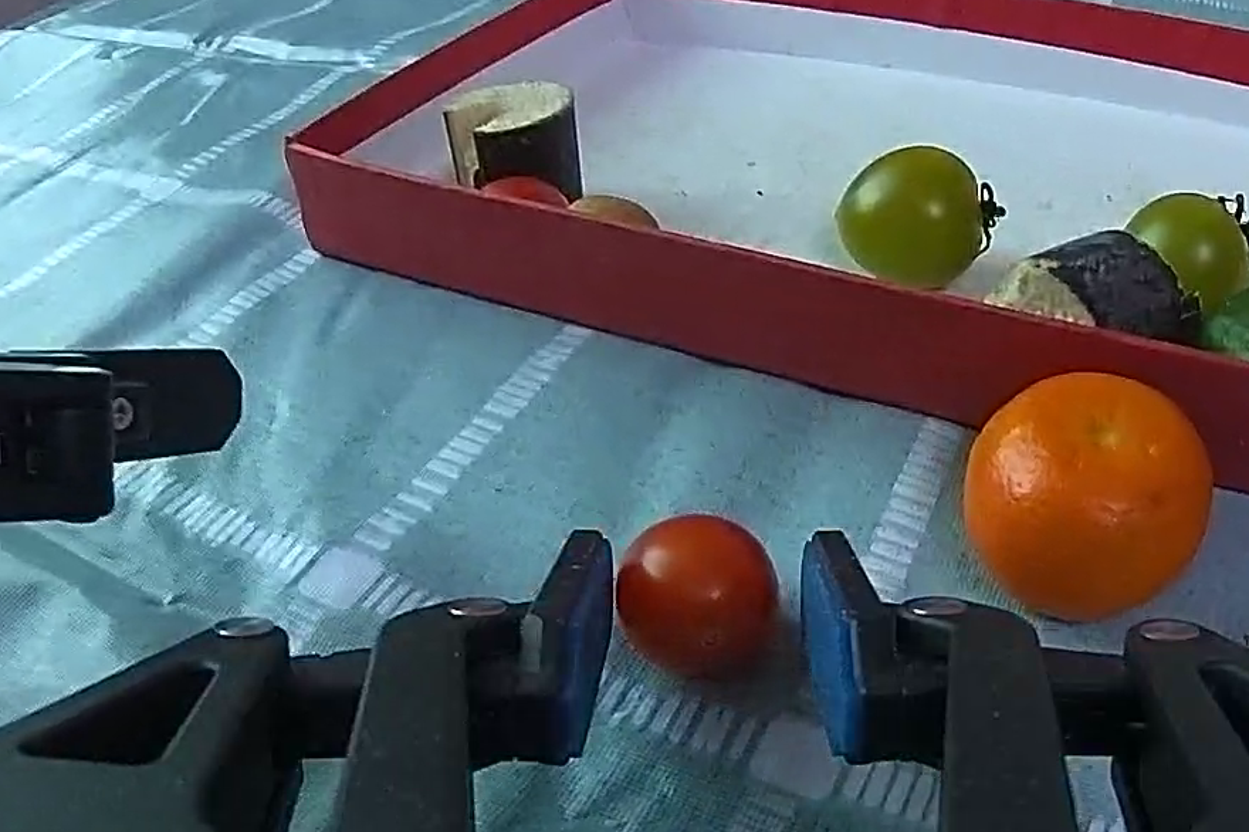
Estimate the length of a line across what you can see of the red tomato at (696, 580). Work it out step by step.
True size ≈ 2.6 cm
Edge pixels: (696, 514), (696, 676)
Apparent size = 676 − 514 = 162 px
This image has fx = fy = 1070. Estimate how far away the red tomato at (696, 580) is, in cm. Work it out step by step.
Depth = focal length × true size / apparent size = 1070 × 2.6 / 162 = 17.2 cm
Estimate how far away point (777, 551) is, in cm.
19.2
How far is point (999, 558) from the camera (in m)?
0.169
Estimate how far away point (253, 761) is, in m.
0.071
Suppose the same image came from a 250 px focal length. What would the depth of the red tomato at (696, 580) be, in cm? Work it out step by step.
Depth = focal length × true size / apparent size = 250 × 2.6 / 162 = 4.0 cm
